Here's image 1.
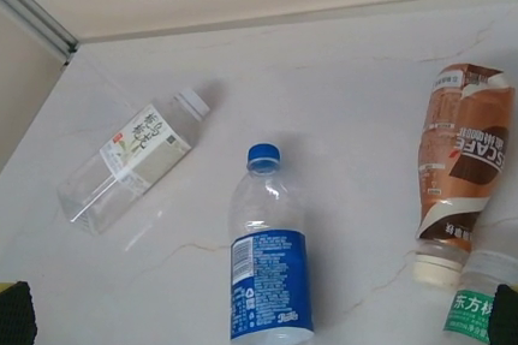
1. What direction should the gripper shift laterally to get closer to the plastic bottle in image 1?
Left.
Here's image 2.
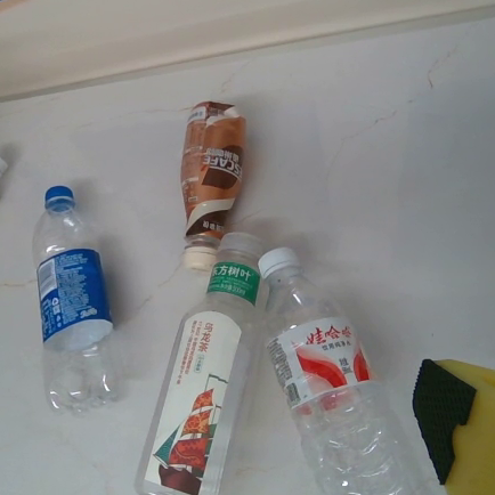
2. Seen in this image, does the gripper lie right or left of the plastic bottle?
Left.
